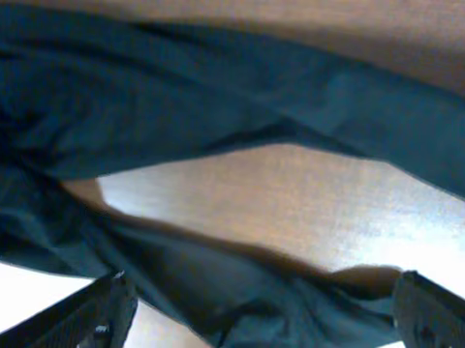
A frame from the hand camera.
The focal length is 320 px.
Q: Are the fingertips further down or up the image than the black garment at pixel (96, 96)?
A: Down
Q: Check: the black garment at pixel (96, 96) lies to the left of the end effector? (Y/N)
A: Y
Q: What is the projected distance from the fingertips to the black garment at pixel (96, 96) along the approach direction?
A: Around 22.0 cm
